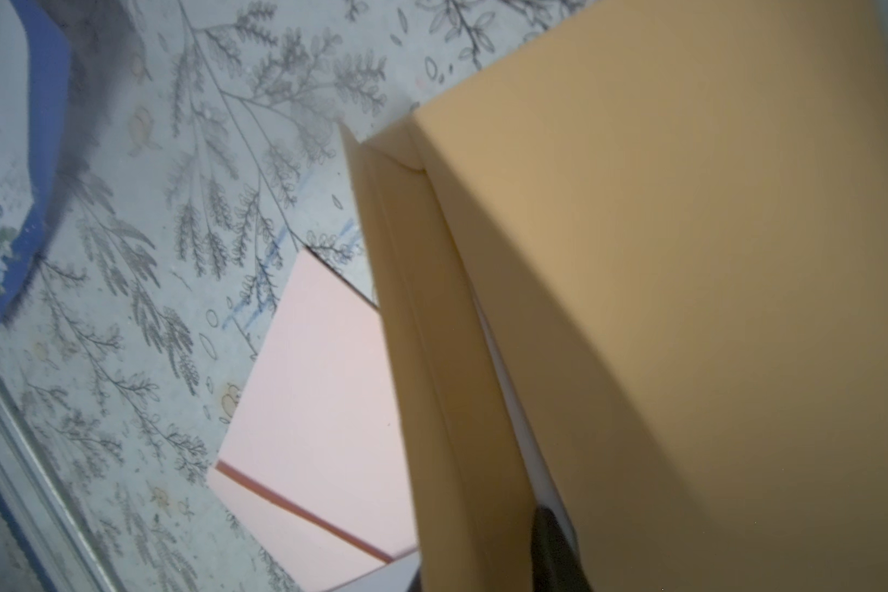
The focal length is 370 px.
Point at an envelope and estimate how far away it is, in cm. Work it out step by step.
Location: (307, 475)
Opposite edges: (277, 309), (328, 589)
Apparent size = √((328 - 277)² + (589 - 309)²) = 285 px
Actual size ≈ 9.9 cm
Distance = focal length · actual size / apparent size = 370 · 9.9 / 285 = 12.9 cm
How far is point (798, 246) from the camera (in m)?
0.073
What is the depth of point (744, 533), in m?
0.082
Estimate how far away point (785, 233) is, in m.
0.074
